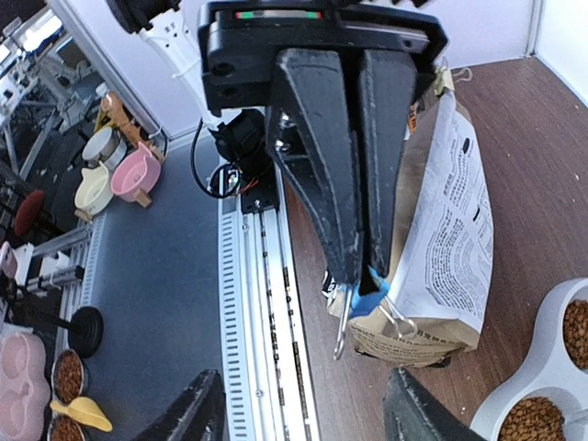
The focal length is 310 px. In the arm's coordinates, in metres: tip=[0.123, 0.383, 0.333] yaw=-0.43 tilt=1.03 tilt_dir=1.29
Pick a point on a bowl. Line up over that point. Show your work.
Bowl: pixel (548, 374)
Going straight down, the gripper lands at: (366, 397)
Offset right in the picture ≈ 0.224 m
Offset up in the picture ≈ -0.020 m, ignoring height (the point only appears above the landing spot because of the viewpoint)
Picture right, in the arm's axes = (cos(yaw), sin(yaw)) = (cos(-0.43), sin(-0.43)) = (0.909, -0.417)
Picture up, in the arm's axes = (-sin(yaw), cos(yaw)) = (0.417, 0.909)
Move = offset right * picture right + offset up * picture up = 0.224 * (0.909, -0.417) + (-0.020) * (0.417, 0.909) = (0.195, -0.112) m
New position = tip + move = (0.123, 0.383) + (0.195, -0.112) = (0.318, 0.271) m
Length of the move = sqrt(0.195^2 + (-0.112)^2) = 0.225 m
Lined up already (within 0.02 m)? 0.225 >= 0.02, so no
